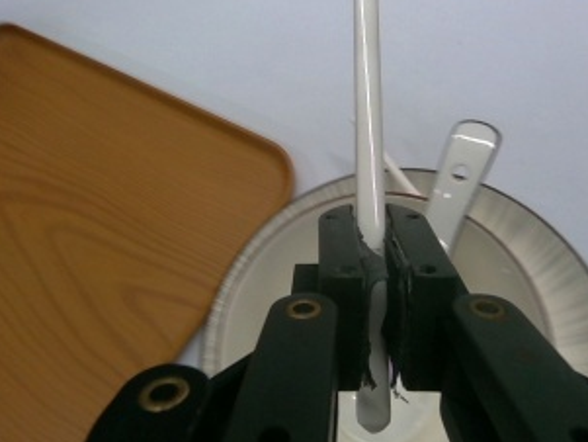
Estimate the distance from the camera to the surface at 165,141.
0.311 meters
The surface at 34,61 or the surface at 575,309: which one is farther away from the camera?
The surface at 34,61
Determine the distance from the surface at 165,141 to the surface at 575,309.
0.271 meters
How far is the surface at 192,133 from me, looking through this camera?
0.308 meters
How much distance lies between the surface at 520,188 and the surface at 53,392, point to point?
0.283 meters
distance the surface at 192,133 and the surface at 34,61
0.197 meters
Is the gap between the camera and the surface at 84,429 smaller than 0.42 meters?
Yes
